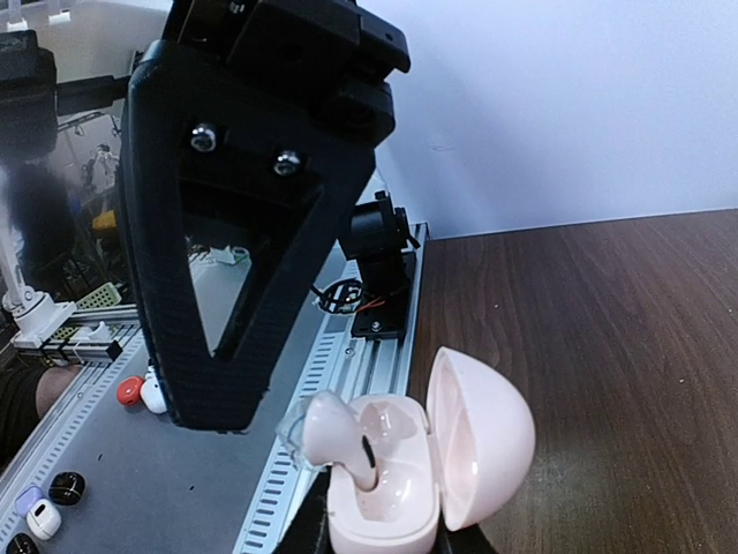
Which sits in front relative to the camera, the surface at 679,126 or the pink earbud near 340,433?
the pink earbud near 340,433
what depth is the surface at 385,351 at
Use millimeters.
455 mm
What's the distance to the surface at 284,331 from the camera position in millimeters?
85 mm
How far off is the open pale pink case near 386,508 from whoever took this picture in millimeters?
60 mm
